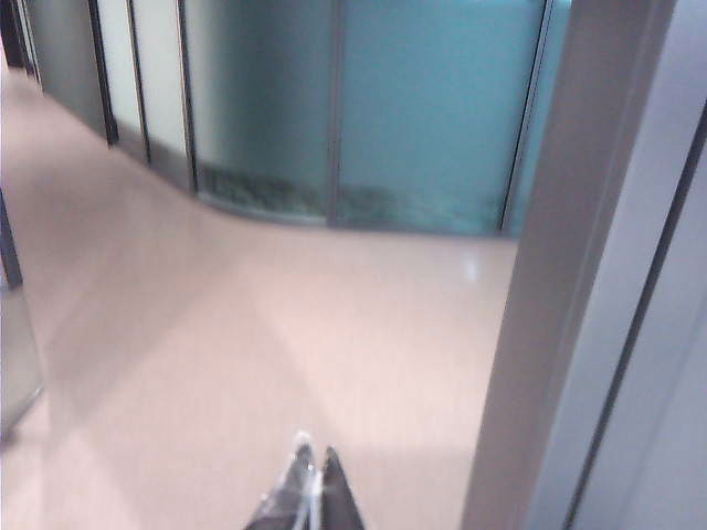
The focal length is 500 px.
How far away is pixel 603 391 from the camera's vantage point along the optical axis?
254mm

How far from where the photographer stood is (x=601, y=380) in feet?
0.824

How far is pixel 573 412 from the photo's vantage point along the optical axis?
258 millimetres

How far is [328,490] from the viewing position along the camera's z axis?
8.3 centimetres

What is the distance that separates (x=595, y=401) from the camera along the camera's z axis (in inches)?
10.11
